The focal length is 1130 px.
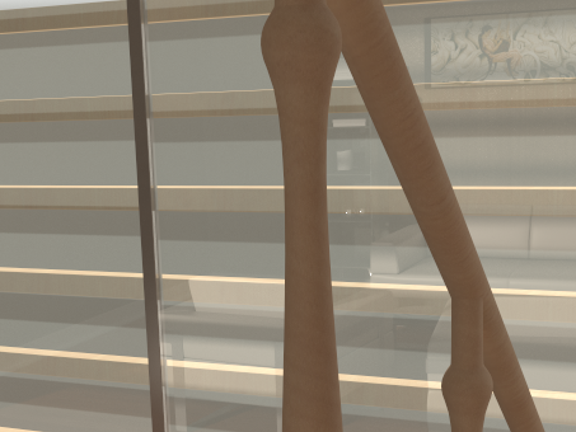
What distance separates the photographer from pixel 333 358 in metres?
0.75

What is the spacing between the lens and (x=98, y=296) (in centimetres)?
387

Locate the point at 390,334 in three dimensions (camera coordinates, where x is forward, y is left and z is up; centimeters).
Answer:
(344, -31, -36)

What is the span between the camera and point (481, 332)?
3.74ft

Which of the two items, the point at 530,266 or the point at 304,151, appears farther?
the point at 530,266

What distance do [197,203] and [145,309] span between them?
0.42m

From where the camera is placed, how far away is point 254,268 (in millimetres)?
3595

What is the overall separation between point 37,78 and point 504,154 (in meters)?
1.61

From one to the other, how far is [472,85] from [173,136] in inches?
38.3

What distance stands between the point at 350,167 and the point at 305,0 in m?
2.72

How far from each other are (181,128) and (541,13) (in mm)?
1156

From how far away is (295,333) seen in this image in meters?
0.74

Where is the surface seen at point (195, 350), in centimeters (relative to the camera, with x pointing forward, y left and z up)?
(372, 31, -45)

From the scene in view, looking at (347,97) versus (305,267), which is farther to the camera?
(347,97)

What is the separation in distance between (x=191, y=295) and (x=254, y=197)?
0.41 m

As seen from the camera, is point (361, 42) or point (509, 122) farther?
point (509, 122)

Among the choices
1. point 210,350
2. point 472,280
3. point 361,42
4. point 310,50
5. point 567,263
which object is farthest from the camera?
point 210,350

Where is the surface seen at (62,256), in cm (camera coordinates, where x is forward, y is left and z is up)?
(391, 79, -14)

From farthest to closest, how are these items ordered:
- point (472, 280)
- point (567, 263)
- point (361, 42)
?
point (567, 263), point (472, 280), point (361, 42)

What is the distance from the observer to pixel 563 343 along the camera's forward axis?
3242 millimetres

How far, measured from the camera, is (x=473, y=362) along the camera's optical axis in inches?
44.8

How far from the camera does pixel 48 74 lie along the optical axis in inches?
151

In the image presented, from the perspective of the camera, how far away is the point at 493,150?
10.7ft
